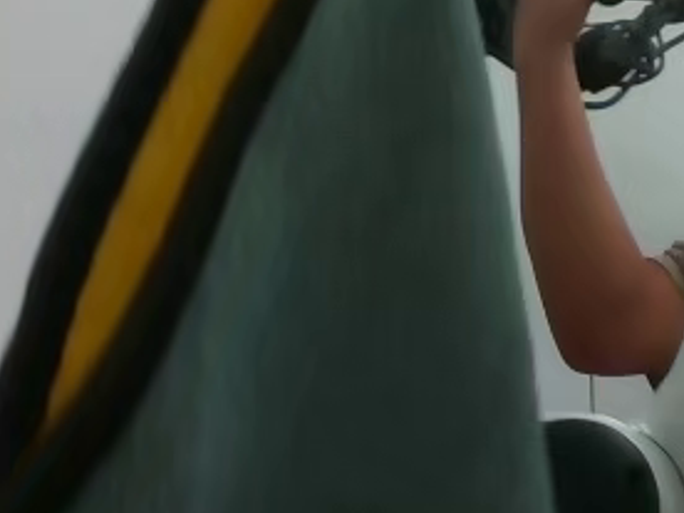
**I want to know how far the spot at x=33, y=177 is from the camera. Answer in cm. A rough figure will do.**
The camera sees the spot at x=33, y=177 at a depth of 84 cm.

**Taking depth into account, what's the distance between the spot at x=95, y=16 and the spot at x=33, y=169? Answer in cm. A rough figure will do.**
The straight-line distance between the spot at x=95, y=16 and the spot at x=33, y=169 is 10 cm.

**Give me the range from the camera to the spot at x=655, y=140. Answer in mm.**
From the lens, the spot at x=655, y=140 is about 1511 mm away.

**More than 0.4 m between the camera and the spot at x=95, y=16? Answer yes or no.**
Yes.

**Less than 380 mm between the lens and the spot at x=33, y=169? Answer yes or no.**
No.

